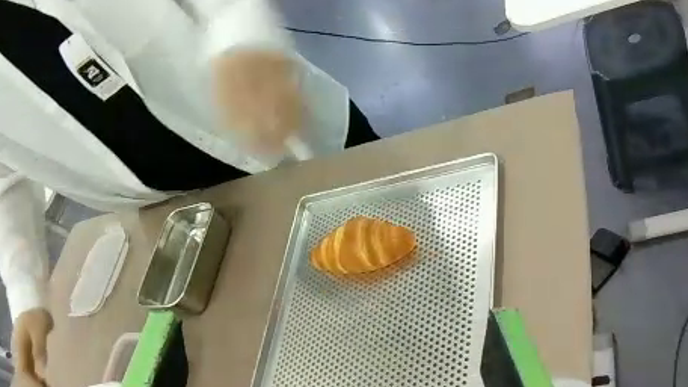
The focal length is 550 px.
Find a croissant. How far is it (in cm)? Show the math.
Location: (359, 245)
Opposite edges: (354, 217), (368, 272)
Apparent span = √((368 − 354)² + (272 − 217)²) = 57 px
Actual span ≈ 6.7 cm
Depth = focal length × actual span / apparent span = 550 × 6.7 / 57 = 64.6 cm
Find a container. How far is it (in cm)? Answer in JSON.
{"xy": [186, 233], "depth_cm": 91.4}
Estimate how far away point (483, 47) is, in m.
2.167
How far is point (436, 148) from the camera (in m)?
0.712
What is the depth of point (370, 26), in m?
2.764
